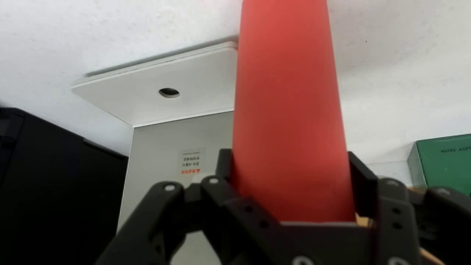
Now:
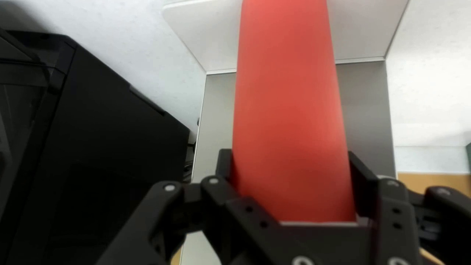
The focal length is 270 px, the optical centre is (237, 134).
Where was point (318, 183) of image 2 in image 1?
moved
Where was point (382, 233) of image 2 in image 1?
on the gripper
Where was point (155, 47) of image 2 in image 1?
[90, 109]
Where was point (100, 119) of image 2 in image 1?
[52, 172]
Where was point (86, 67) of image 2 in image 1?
[36, 130]
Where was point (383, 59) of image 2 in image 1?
hidden
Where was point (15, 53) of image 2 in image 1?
out of view
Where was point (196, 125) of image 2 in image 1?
hidden
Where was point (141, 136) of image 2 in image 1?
[98, 182]
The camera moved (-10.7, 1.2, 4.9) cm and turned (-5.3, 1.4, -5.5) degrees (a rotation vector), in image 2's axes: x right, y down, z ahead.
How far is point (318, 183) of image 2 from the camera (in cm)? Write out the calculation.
Same point in image 1: it moved, so can't triangulate
Estimated depth ≈ 13.2 cm
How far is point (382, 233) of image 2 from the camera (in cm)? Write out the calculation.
Same point in image 1: it moves with the camera, so can't triangulate
Estimated depth ≈ 8.2 cm
